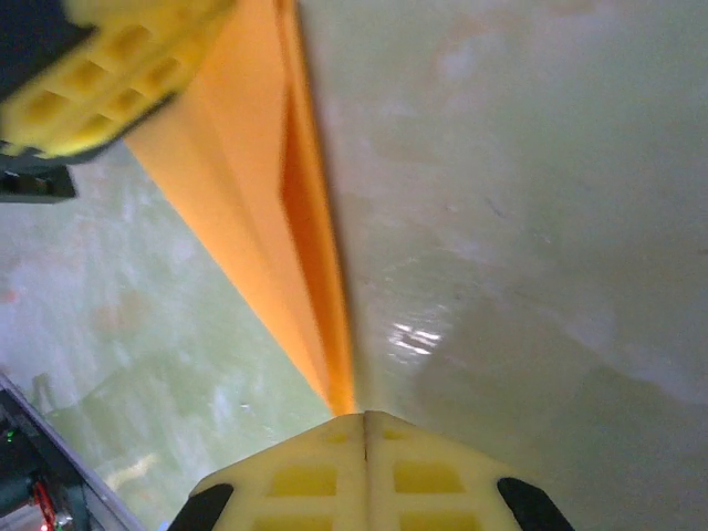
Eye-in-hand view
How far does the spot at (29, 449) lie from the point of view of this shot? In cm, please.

~35.3 cm

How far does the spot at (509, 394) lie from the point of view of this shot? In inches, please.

~3.2 in

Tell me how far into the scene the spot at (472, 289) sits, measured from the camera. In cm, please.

~8.2 cm

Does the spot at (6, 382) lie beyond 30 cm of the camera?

Yes

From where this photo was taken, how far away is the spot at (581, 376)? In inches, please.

~2.9 in

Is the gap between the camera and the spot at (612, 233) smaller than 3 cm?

No

